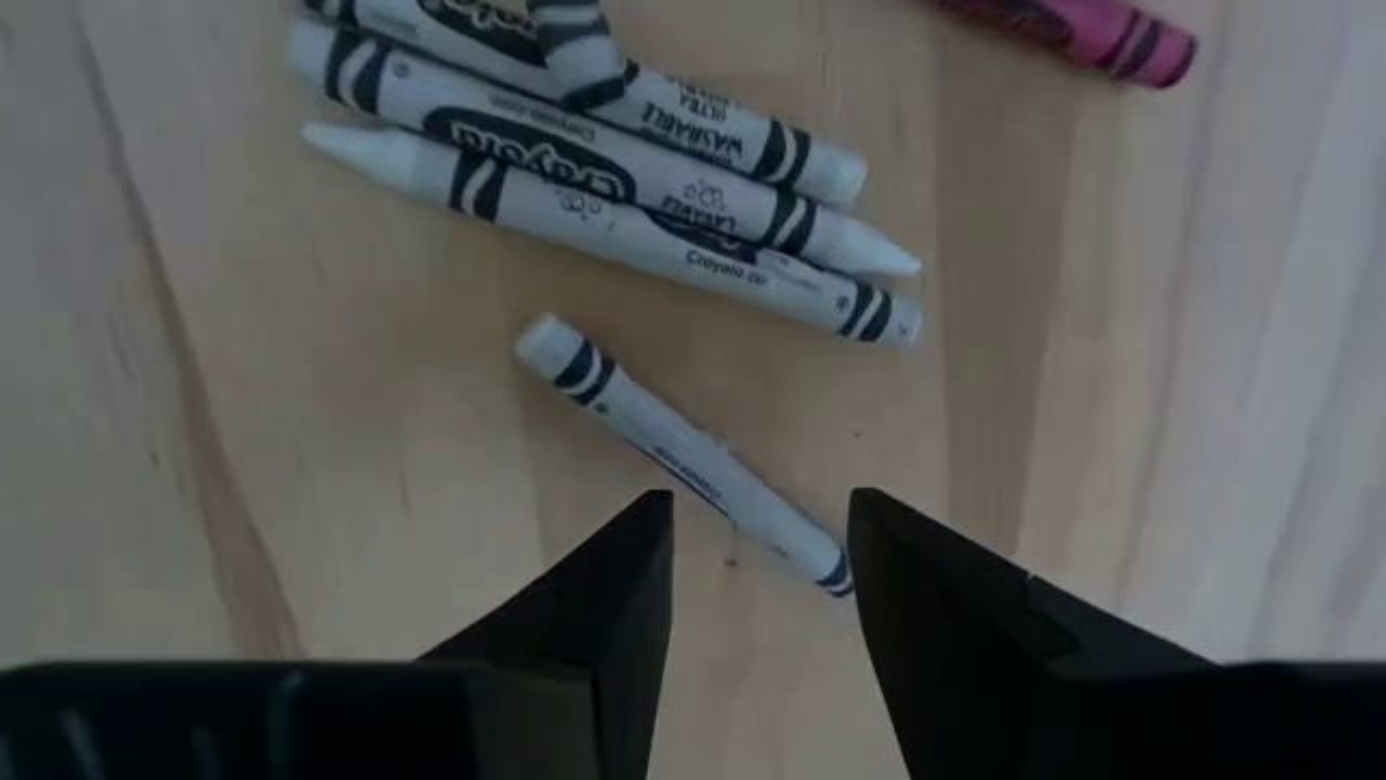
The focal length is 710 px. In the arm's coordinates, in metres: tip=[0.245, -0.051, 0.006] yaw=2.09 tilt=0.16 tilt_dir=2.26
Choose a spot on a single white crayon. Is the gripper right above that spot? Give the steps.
Single white crayon: at (676, 451)
Spot straight below the gripper: (750, 477)
Error right in the picture ≈ -0.013 m
Error up in the picture ≈ 0.006 m
Picture right, in the arm's axes = (cos(yaw), sin(yaw)) = (cos(2.09), sin(2.09)) = (-0.496, 0.868)
Picture up, in the arm's axes = (-sin(yaw), cos(yaw)) = (-0.868, -0.496)
Move = error right × picture right + error up × picture up = -0.013 × (-0.496, 0.868) + 0.006 × (-0.868, -0.496) = (0.001, -0.014) m
New position = tip + move = (0.245, -0.051) + (0.001, -0.014) = (0.246, -0.065) m
Distance to move = √(0.001² + (-0.014)²) = 0.014 m
Lined up (within 0.02 m)? 0.014 < 0.02, so yes
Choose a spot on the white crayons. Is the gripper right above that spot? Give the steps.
White crayons: at (618, 185)
Spot straight below the gripper: (750, 477)
Error right in the picture ≈ -0.021 m
Error up in the picture ≈ 0.048 m
Picture right, in the arm's axes = (cos(yaw), sin(yaw)) = (cos(2.09), sin(2.09)) = (-0.496, 0.868)
Picture up, in the arm's axes = (-sin(yaw), cos(yaw)) = (-0.868, -0.496)
Move = error right × picture right + error up × picture up = -0.021 × (-0.496, 0.868) + 0.048 × (-0.868, -0.496) = (-0.031, -0.042) m
New position = tip + move = (0.245, -0.051) + (-0.031, -0.042) = (0.214, -0.093) m
Distance to move = √((-0.031)² + (-0.042)²) = 0.052 m
Lined up (within 0.02 m)? 0.052 ≥ 0.02, so no
